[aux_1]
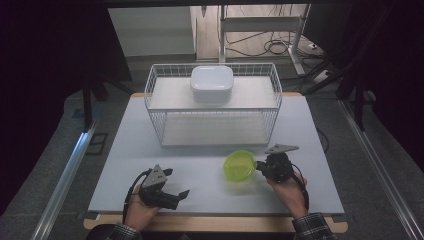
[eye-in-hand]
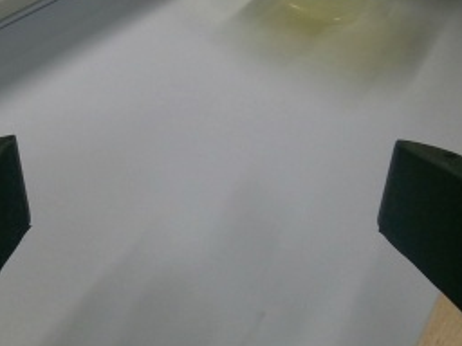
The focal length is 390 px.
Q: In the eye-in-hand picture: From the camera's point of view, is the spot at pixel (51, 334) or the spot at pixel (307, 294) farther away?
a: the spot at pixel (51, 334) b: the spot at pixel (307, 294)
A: b: the spot at pixel (307, 294)
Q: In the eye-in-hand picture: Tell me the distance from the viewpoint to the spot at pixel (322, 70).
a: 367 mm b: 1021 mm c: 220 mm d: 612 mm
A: c: 220 mm
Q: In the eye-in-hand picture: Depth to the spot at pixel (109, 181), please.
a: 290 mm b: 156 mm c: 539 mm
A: b: 156 mm
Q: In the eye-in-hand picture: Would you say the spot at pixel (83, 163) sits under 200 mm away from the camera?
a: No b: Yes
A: b: Yes
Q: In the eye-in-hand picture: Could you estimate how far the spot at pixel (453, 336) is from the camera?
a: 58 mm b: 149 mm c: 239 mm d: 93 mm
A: b: 149 mm
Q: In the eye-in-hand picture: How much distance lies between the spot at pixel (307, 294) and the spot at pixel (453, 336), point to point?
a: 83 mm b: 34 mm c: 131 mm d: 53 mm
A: d: 53 mm
